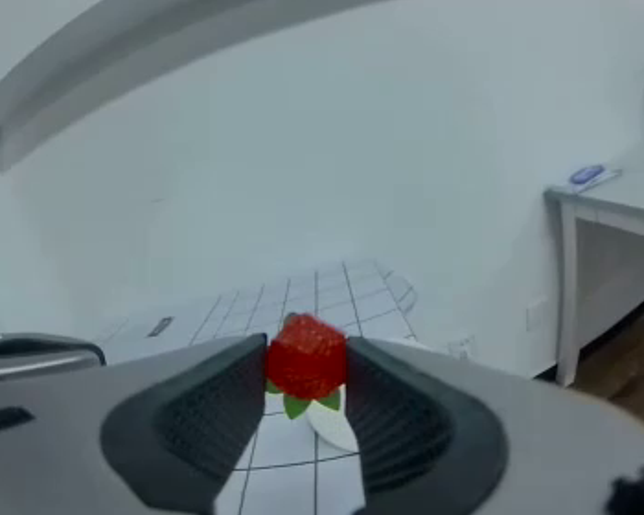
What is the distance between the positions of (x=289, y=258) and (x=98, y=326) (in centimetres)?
64.4

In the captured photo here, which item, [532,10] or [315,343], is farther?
[532,10]

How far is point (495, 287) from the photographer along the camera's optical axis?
72.5 cm

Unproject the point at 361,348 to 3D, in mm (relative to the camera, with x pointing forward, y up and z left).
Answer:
(107, -35, -15)

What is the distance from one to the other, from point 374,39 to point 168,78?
493mm

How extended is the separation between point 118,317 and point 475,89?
1148 millimetres

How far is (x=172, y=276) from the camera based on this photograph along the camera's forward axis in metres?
0.68

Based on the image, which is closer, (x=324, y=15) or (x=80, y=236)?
(x=324, y=15)

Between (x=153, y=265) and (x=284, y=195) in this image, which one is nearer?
(x=284, y=195)

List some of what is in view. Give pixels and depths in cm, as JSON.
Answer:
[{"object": "plate", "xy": [332, 418], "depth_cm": 27.8}, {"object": "red strawberry", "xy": [308, 355], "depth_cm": 10.7}]

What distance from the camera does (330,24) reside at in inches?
18.87

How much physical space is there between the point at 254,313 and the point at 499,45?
33.71 inches

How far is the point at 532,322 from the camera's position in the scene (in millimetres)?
783

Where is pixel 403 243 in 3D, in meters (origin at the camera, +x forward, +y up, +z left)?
(0.665, 0.030, -0.199)

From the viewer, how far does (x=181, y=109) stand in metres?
0.53

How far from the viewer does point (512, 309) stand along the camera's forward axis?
757mm

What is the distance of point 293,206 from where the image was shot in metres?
0.62

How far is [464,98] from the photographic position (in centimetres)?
54.6
